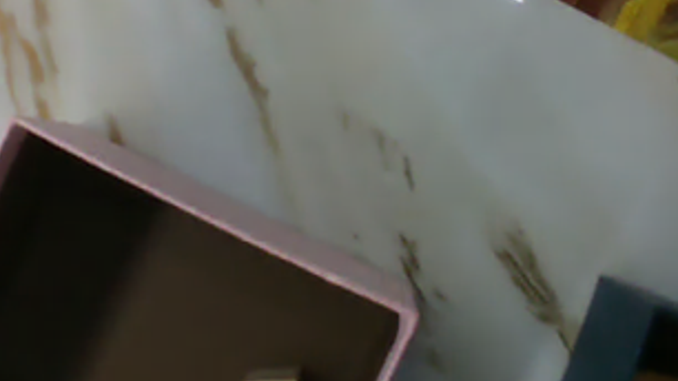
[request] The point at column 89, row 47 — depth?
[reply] 38.7 centimetres
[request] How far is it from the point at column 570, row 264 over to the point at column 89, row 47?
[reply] 20.4 centimetres
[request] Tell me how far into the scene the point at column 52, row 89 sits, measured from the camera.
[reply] 38.8 centimetres
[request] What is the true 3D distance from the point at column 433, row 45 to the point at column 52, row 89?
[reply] 15.0 centimetres
